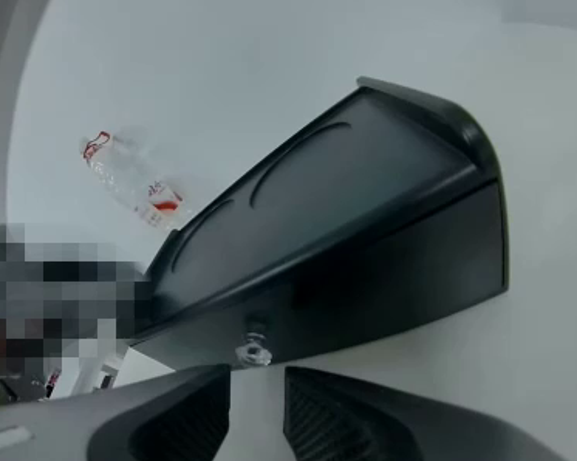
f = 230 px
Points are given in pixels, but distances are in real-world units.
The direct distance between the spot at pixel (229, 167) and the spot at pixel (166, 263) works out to 28.7 cm.
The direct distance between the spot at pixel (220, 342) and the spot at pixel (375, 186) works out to 12.5 cm.
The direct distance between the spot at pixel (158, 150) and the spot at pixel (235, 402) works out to 45.6 cm.
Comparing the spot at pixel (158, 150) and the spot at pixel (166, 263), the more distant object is the spot at pixel (158, 150).
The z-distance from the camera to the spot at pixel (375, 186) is 10.3 cm.
